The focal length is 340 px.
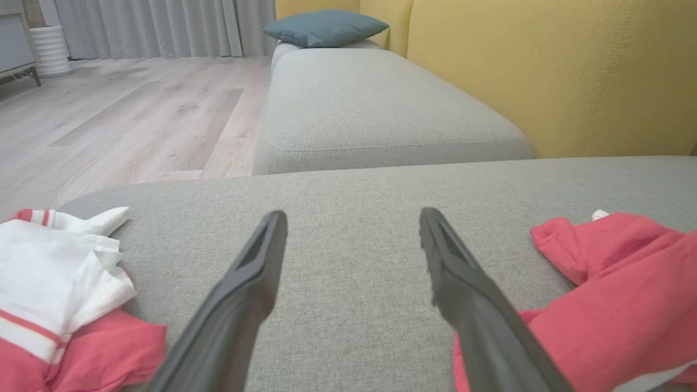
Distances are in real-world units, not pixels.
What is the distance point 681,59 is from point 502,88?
13.69 inches

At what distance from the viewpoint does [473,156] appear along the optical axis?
649mm

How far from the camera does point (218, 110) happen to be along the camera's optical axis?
1889 mm

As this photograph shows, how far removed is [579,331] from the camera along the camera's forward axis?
0.168 meters

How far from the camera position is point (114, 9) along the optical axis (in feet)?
10.173

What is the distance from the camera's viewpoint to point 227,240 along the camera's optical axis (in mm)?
314

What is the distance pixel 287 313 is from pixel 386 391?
0.280 ft

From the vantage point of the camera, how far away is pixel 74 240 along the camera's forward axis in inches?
10.74

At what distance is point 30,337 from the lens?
18.5 centimetres

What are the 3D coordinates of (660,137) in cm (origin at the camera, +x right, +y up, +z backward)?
(60.0, 11.2, -62.2)

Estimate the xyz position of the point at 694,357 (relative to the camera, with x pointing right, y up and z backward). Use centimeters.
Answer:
(18.4, -8.6, -16.9)

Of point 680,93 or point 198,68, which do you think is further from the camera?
point 198,68

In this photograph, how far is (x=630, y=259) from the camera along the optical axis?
0.650 ft

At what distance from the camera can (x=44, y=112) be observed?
182.2cm

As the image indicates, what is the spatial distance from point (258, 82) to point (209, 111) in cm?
72.3

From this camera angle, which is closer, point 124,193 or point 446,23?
point 124,193

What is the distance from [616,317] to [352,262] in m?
0.178

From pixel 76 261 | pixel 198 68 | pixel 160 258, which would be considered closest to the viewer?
pixel 76 261

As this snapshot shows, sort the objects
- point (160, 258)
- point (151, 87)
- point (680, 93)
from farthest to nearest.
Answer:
1. point (151, 87)
2. point (680, 93)
3. point (160, 258)

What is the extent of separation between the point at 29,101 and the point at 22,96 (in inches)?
6.12

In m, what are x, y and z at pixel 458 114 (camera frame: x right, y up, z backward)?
(0.233, 0.173, -0.708)

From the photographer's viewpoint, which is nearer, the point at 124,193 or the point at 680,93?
the point at 124,193

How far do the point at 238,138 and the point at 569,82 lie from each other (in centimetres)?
129.1
